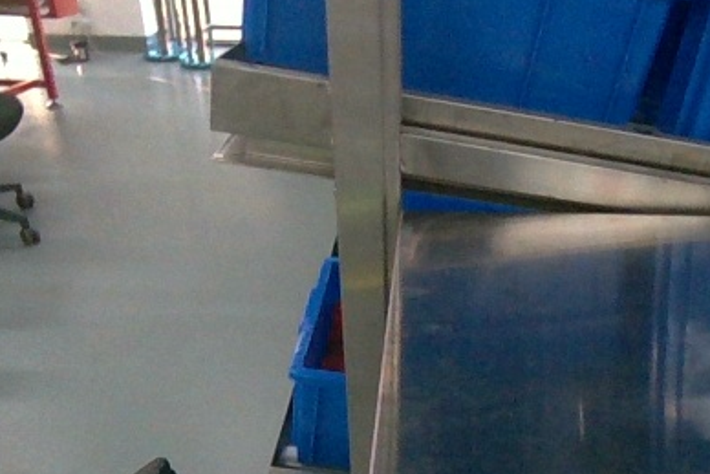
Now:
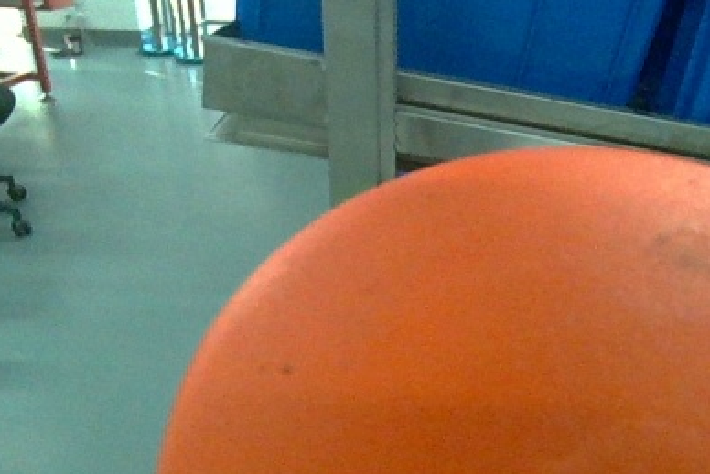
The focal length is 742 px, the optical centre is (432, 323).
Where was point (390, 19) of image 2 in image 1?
[395, 44]
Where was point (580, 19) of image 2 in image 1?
[583, 38]
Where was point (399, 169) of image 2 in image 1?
[404, 189]
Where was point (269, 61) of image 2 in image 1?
[276, 84]
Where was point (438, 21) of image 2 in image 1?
[441, 41]
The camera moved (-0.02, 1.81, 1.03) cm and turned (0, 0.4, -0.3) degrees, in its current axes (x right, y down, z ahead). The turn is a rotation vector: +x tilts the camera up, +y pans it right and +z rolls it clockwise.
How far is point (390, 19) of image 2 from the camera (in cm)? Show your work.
Match in image 1: (395, 44)
Lens distortion: small
Corrected for the turn = (395, 44) rotated by (0, -0.4, 0.3) degrees = (391, 44)
Disparity in y = 44 - 19 = 25 px
Pixels from centre = 44 - 323 = -279 px
Depth = (focal length * move down - pixels from centre * move ahead) / disparity = (742 * 1.81 - (-279) * 1.03) / 25 = (1343.02 - (-287.37)) / 25 = 1630.39 / 25 = 65.2 cm
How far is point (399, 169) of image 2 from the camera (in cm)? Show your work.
Match in image 1: (404, 189)
Lens distortion: small
Corrected for the turn = (404, 189) rotated by (0, -0.4, 0.3) degrees = (400, 189)
Disparity in y = 189 - 169 = 20 px
Pixels from centre = 189 - 323 = -134 px
Depth = (focal length * move down - pixels from centre * move ahead) / disparity = (742 * 1.81 - (-134) * 1.03) / 20 = (1343.02 - (-138.02)) / 20 = 1481.04 / 20 = 74.1 cm
